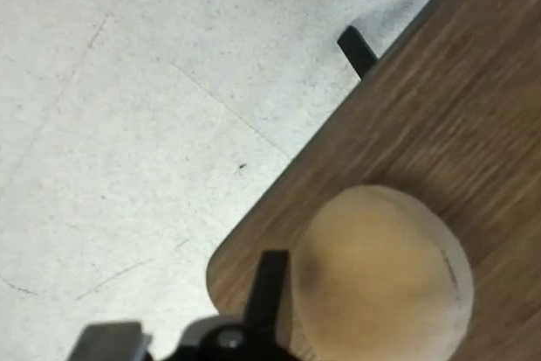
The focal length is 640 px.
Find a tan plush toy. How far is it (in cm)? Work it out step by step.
Pixel: (383, 291)
Edges: (297, 246), (467, 325)
Size in the image = sqrt((467 - 297)^2 + (325 - 246)^2) = 187 px
True size: about 4.7 cm
Distance = focal length * true size / size in the image = 640 * 4.7 / 187 = 16.1 cm
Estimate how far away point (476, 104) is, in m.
0.171
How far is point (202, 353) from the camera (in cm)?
11.1
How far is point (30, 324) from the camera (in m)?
1.125
